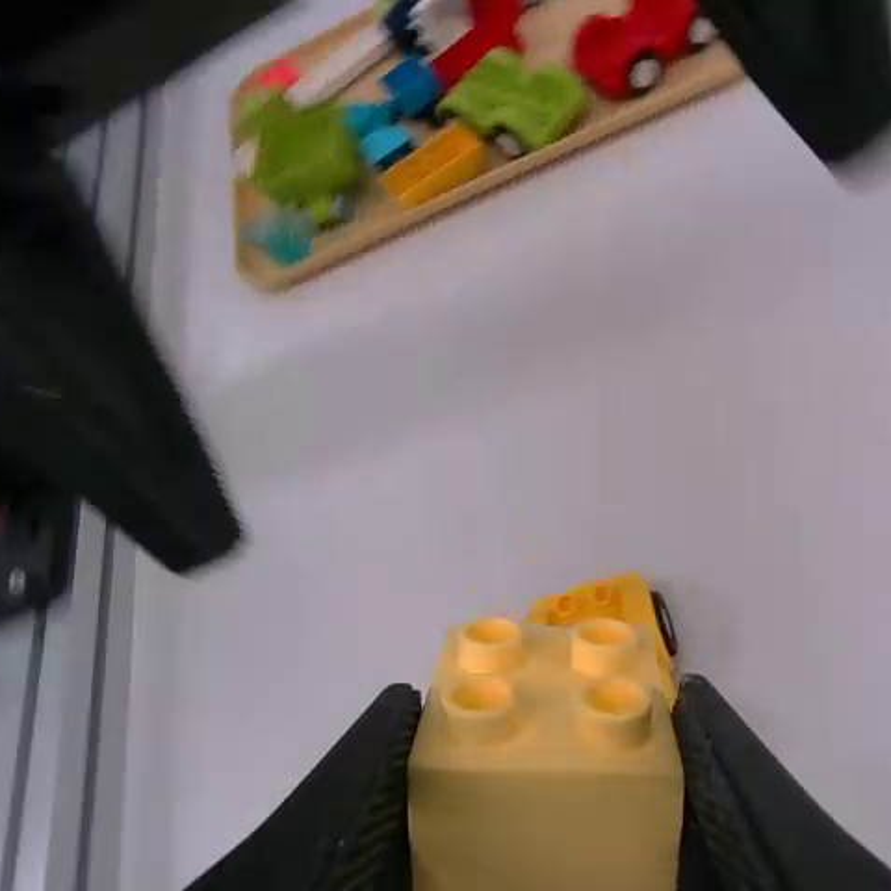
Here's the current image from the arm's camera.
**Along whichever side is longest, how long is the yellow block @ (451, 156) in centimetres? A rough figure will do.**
Approximately 6 cm.

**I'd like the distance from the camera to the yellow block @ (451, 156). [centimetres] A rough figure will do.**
Approximately 47 cm.

